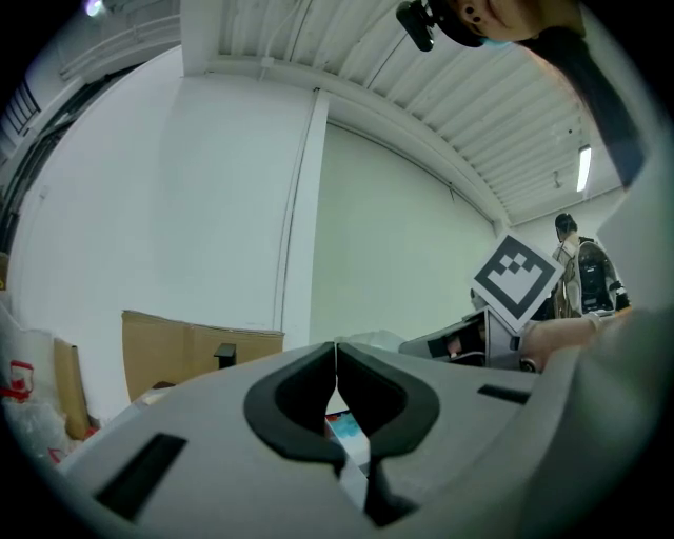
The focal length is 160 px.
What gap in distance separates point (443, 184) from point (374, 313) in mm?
2037

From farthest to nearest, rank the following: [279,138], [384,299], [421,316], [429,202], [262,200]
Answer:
[429,202] → [421,316] → [384,299] → [279,138] → [262,200]

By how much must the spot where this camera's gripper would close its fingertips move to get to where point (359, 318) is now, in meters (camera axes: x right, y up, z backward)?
(0.123, -0.235, -0.757)

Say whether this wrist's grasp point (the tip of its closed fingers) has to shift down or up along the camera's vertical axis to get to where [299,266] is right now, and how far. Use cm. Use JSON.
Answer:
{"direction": "up", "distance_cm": 5.6}

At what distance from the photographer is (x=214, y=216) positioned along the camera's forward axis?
50.5 centimetres

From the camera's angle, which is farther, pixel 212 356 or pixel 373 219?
pixel 373 219

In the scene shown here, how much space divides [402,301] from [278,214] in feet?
3.031

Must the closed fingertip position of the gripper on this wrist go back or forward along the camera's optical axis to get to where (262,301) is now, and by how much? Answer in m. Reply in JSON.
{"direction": "forward", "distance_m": 0.411}

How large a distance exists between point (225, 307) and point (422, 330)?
122.5cm

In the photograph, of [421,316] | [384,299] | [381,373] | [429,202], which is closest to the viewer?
[381,373]

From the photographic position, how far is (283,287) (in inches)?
21.57

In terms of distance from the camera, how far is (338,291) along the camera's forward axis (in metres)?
0.851

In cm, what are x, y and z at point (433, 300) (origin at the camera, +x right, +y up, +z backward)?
(79.5, -27.2, -117.2)

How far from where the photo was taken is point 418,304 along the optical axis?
1.088 metres

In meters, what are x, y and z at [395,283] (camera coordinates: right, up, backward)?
(0.398, -0.110, -1.029)

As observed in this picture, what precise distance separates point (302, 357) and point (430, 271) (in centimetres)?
139.8

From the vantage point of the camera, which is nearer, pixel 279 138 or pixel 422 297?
pixel 279 138

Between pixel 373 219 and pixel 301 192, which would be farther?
pixel 373 219

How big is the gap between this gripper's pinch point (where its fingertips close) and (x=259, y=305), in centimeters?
49.5

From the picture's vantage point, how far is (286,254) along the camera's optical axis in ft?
1.909

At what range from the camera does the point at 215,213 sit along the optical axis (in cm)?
50.8

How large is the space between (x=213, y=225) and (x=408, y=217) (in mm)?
1325

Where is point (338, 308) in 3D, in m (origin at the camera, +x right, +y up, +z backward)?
(0.012, -0.222, -0.830)

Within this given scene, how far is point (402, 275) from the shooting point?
1074 millimetres

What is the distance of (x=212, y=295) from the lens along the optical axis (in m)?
0.455

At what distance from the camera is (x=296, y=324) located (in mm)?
521

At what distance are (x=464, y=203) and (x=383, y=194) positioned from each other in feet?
6.068
